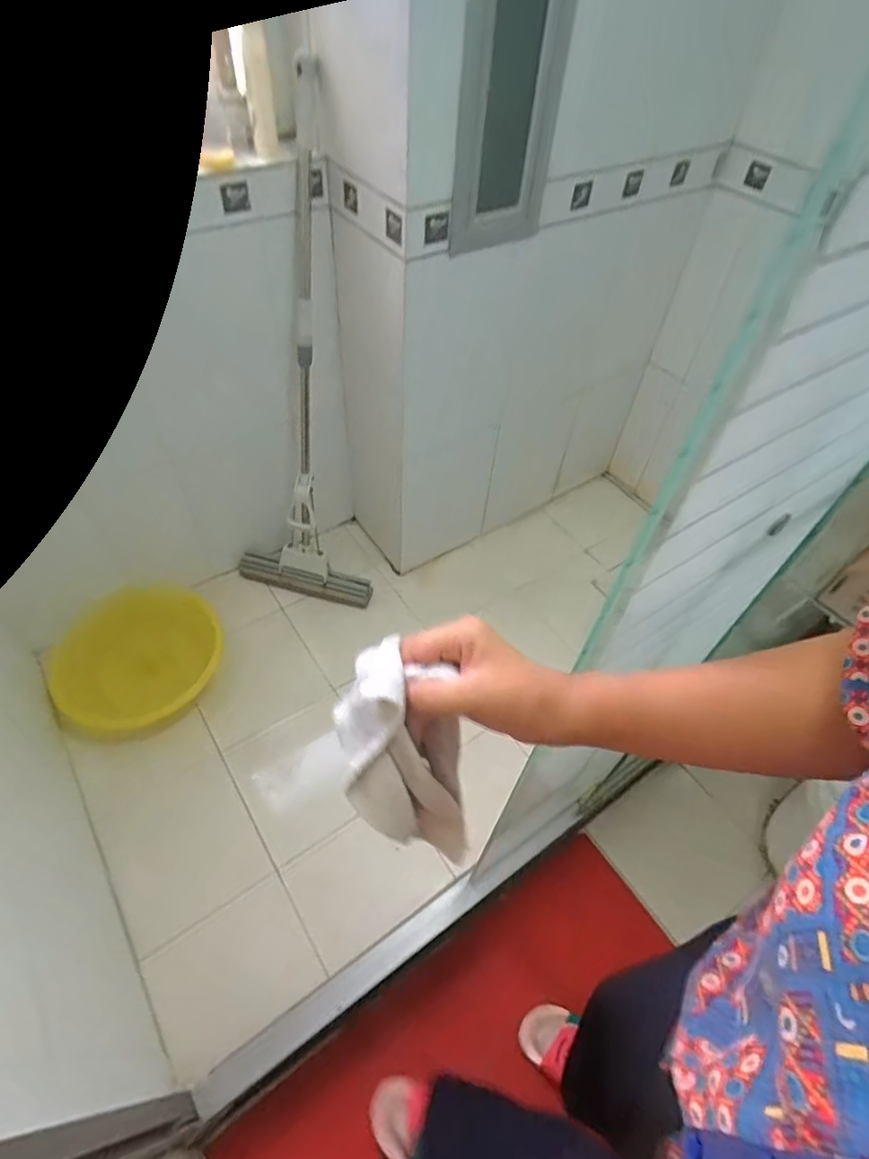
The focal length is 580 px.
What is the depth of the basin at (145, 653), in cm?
140.1
